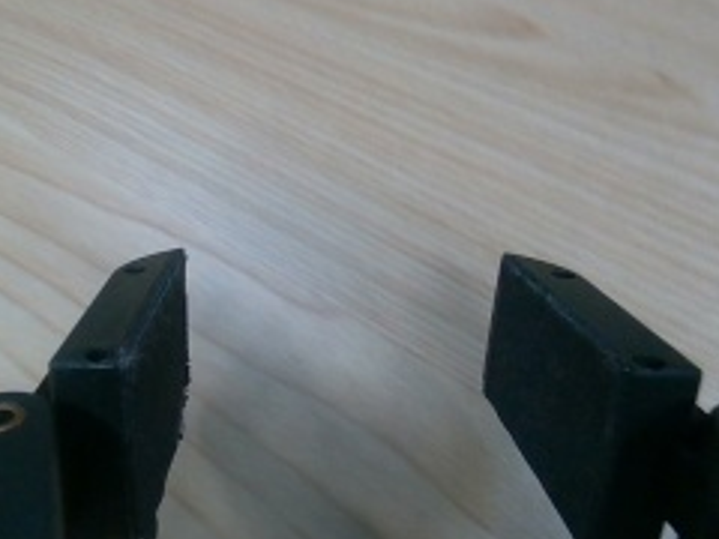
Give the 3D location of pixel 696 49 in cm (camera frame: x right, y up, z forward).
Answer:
(8.0, 5.3, 16.9)

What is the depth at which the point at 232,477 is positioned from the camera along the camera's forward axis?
0.352ft

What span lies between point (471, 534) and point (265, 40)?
119mm

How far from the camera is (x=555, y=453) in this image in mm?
83

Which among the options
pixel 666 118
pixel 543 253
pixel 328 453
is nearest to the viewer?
pixel 328 453

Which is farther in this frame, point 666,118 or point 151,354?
point 666,118

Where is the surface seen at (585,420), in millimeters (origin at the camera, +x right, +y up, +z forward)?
(25, -17, 77)

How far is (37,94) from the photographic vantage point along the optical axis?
145 millimetres

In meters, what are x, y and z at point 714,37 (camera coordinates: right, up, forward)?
(0.086, 0.057, 0.172)

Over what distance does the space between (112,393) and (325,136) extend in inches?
3.70

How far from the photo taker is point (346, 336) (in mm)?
122

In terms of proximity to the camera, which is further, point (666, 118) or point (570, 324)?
point (666, 118)

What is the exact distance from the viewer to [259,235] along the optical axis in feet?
0.432

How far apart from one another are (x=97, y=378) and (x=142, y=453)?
1.1 centimetres

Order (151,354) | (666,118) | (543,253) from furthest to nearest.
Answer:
(666,118)
(543,253)
(151,354)

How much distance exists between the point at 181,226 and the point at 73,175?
0.028 metres

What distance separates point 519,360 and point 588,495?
0.067 feet

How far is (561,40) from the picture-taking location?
167 millimetres

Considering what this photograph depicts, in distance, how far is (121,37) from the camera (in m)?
0.156

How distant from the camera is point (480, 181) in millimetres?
143

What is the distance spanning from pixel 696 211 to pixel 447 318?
60 mm

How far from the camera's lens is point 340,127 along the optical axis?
0.484 feet

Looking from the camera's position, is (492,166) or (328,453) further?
(492,166)
